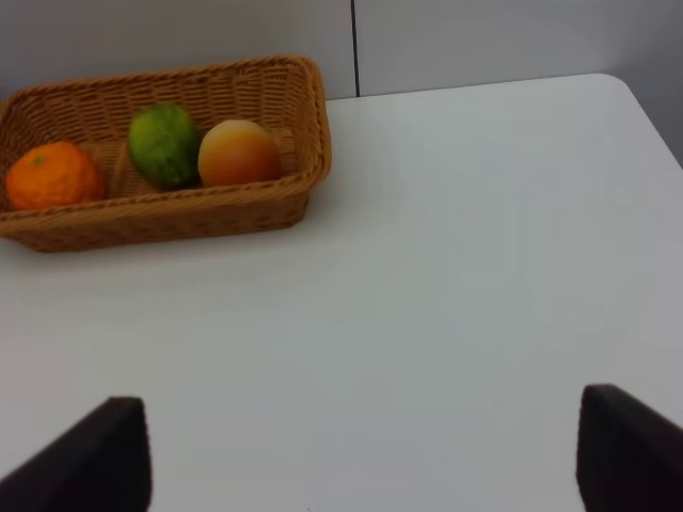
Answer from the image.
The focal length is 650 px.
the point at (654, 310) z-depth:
471 mm.
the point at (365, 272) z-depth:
514 mm.
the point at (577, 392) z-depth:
429 mm.
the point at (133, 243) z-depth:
548 mm.
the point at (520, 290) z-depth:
492 mm.
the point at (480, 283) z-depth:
499 mm.
